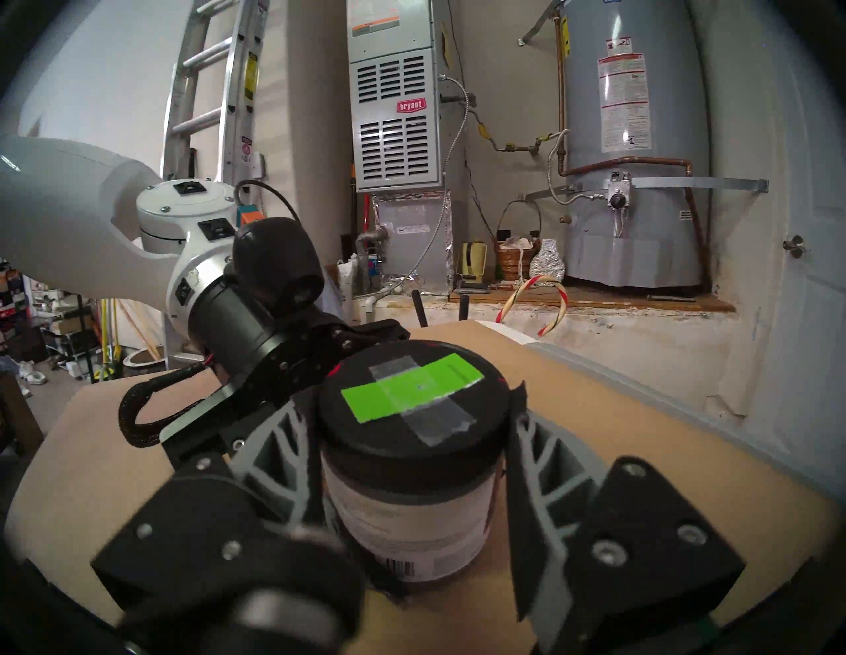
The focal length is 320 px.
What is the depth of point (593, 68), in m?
1.106
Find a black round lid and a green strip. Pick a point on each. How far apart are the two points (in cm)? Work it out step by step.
Black round lid: at (395, 435), depth ≈ 9.4 cm
Green strip: at (415, 387), depth ≈ 11.2 cm
Gap across the image ≈ 1.2 cm
Depth gap = 11.2 − 9.4 = 1.8 cm
Total distance = √(gap across the image² + depth gap²) = √(1.2² + 1.8²) = 2.2 cm
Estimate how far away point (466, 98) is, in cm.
115.5
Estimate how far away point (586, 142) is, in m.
1.224
